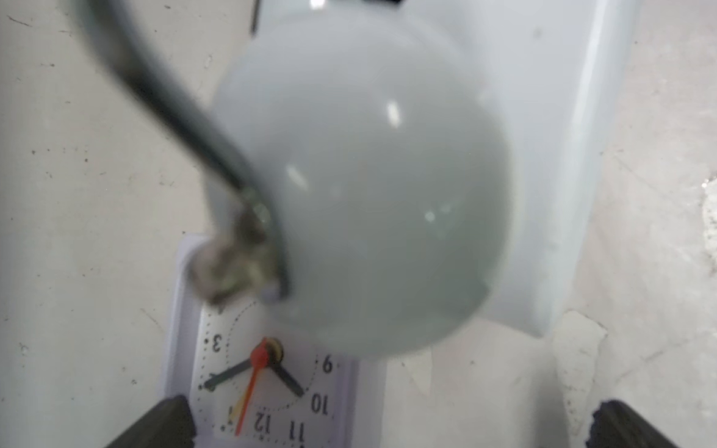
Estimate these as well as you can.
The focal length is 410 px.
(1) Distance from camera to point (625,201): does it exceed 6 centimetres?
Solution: Yes
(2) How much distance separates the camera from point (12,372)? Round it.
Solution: 20 centimetres
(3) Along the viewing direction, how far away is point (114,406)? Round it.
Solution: 17 centimetres
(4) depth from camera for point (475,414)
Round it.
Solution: 12 centimetres
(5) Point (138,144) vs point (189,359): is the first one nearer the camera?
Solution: No
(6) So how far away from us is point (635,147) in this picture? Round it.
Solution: 11 centimetres
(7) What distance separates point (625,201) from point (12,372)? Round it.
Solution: 25 centimetres
